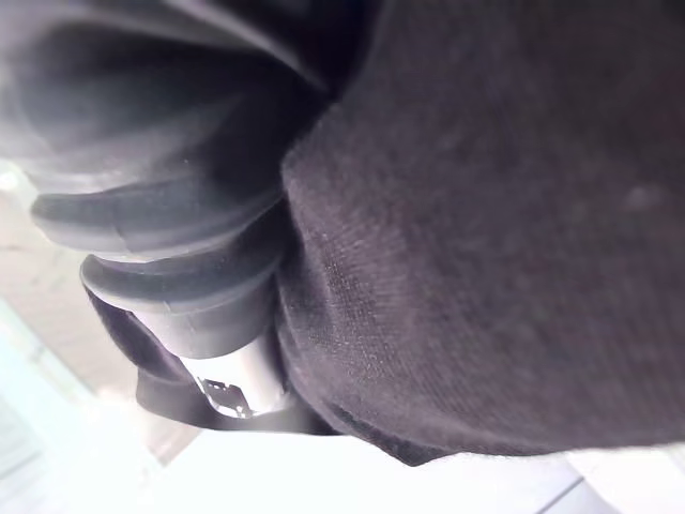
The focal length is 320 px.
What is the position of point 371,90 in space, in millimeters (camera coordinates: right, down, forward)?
(5, -25, 44)

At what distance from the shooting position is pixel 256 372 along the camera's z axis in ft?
0.309

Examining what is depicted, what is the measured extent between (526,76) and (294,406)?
0.109m

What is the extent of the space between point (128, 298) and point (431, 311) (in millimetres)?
54

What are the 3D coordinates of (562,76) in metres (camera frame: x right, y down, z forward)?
(0.023, -0.019, 0.032)

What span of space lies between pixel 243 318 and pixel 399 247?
0.041 meters

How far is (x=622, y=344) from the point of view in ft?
0.116

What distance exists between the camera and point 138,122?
0.042 metres

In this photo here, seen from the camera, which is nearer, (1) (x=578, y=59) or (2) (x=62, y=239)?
(1) (x=578, y=59)

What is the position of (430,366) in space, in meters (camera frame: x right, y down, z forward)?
(0.016, 0.016, 0.054)

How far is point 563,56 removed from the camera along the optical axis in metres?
0.032

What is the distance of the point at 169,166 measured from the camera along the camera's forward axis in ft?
0.159

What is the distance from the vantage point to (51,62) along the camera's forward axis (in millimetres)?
34

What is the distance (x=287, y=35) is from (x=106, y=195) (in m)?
0.037

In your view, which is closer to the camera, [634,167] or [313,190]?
[634,167]

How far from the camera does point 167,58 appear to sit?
0.125ft

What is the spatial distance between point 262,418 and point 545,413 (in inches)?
3.59

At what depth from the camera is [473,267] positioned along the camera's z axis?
42 millimetres

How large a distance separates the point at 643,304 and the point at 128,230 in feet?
0.219

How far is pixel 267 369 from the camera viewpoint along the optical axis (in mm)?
96
